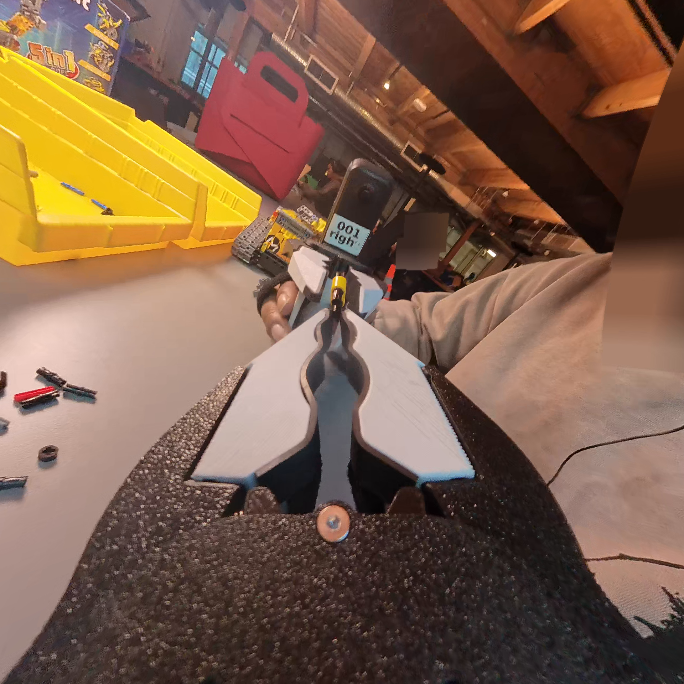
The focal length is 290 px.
Compared with the tracked toy vehicle at pixel (273, 237), is the red carton at pixel (255, 122) closer to the camera?
Answer: No.
The point at (225, 184) is it farther from camera than the point at (79, 263)?
Answer: Yes.
Find the real distance, not the image one, between the point at (24, 580) and the tracked toy vehicle at pixel (273, 237). Report lengths in centimeters.
Answer: 49.6
How far is the grey table at pixel (148, 333) from where the picture was taken? Report lengths in centimeters.
Answer: 25.9
Identify whichever of the point at (24, 580) and the point at (587, 91) lies farther from the camera.
Answer: point at (587, 91)
Looking at this photo, what's the depth of the point at (395, 46)? Report lengths in centimeters.
Answer: 309.7
230 cm: is the point at (330, 191) farther than that from the camera?
Answer: Yes.
